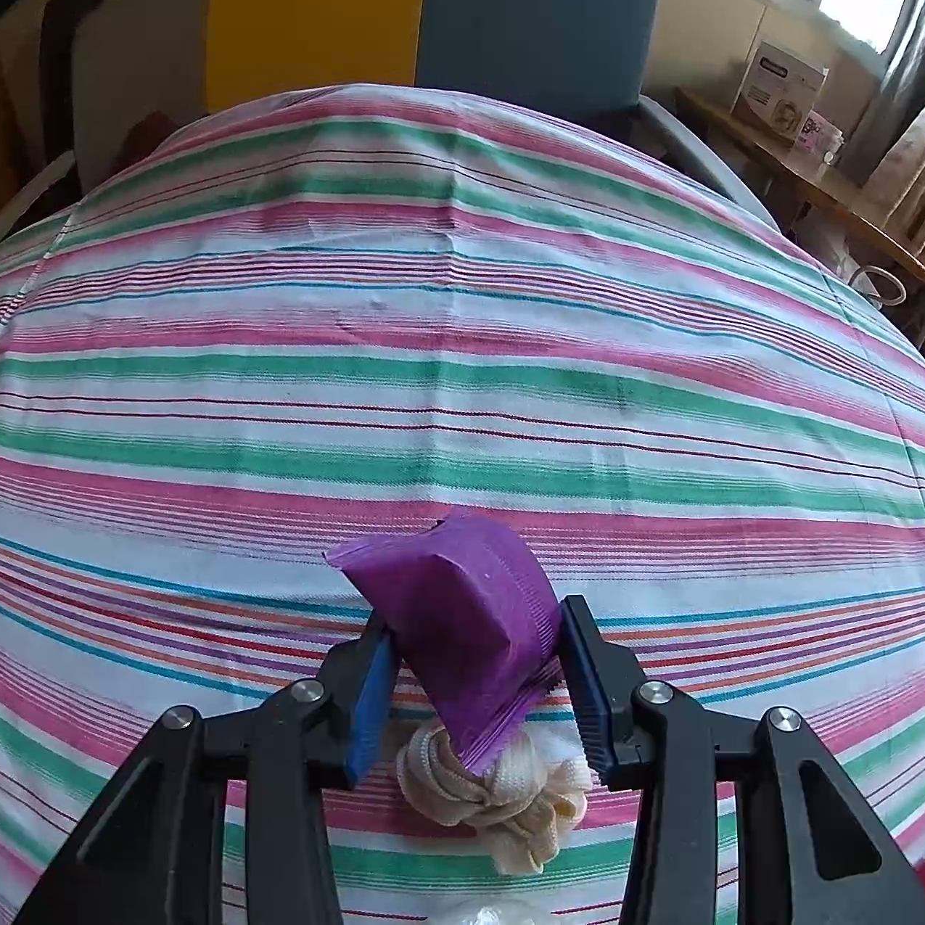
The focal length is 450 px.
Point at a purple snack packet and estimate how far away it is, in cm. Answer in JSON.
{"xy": [468, 605], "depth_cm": 9.4}
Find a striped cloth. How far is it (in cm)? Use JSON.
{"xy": [347, 314], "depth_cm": 18.1}
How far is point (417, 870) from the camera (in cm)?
9.6
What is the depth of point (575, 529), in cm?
15.1
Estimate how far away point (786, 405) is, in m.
0.195
